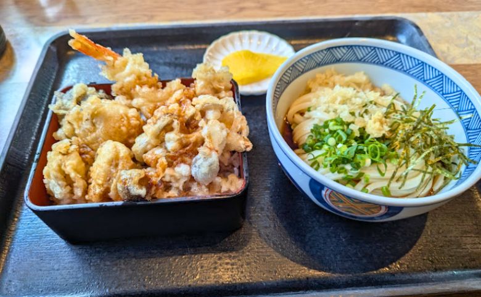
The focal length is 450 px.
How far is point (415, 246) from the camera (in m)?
0.307
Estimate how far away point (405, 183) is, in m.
0.305
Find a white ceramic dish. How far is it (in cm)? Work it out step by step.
Position in the image: (251, 45)
Endpoints: (205, 52), (295, 52)
Span in pixels = 295 - 205 = 90 px
Physical span ≈ 8.5 cm
Distance = focal length * physical span / span in pixels = 450 * 8.5 / 90 = 42.5 cm
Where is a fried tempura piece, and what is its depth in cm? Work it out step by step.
Position in the image: (118, 66)
Endpoints: (69, 33), (160, 87)
Span in pixels = sqrt((160 - 69)^2 + (87 - 33)^2) = 106 px
Physical span ≈ 7.4 cm
Distance = focal length * physical span / span in pixels = 450 * 7.4 / 106 = 31.4 cm
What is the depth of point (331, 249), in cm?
30.5
